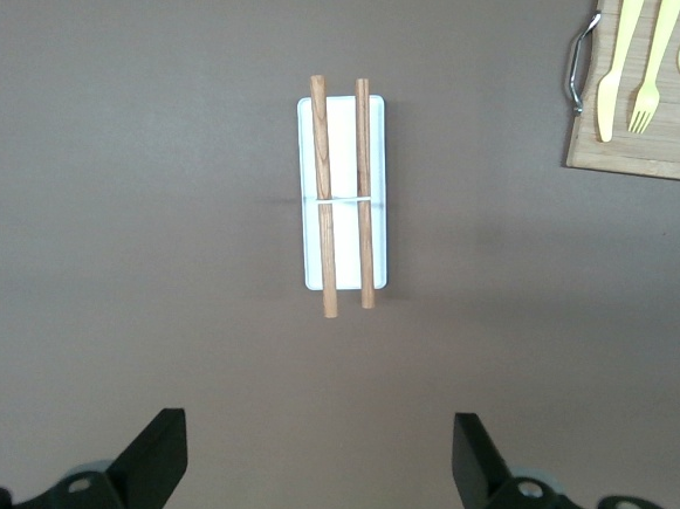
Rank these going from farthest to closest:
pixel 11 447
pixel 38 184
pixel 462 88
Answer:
1. pixel 11 447
2. pixel 38 184
3. pixel 462 88

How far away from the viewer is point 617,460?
624 mm

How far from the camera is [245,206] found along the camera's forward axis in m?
0.589

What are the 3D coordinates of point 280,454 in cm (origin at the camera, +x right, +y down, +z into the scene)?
(-8.6, 28.9, 64.6)

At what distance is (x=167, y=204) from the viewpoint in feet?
1.942

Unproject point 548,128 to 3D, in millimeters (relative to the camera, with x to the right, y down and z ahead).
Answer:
(258, -156, 558)

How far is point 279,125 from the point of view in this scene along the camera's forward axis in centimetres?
57.0

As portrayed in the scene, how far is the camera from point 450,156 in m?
0.569

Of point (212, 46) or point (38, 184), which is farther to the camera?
point (38, 184)

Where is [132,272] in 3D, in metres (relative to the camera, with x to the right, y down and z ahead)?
(-0.277, 0.024, 0.609)

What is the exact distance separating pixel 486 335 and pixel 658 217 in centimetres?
26.5

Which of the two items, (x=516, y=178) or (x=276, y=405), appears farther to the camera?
(x=276, y=405)

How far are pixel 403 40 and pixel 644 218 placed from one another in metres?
0.379

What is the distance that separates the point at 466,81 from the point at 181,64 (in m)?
0.348

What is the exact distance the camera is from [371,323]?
0.608m

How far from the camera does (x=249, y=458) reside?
25.54 inches

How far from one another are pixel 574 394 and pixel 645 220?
25.1 cm

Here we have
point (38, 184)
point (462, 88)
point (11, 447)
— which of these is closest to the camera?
point (462, 88)

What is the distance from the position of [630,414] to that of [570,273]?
22.5 centimetres

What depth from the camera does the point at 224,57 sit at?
22.04 inches

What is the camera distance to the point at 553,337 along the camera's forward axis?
60.1cm

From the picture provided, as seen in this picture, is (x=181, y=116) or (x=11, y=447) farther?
(x=11, y=447)

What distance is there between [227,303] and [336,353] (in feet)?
0.532
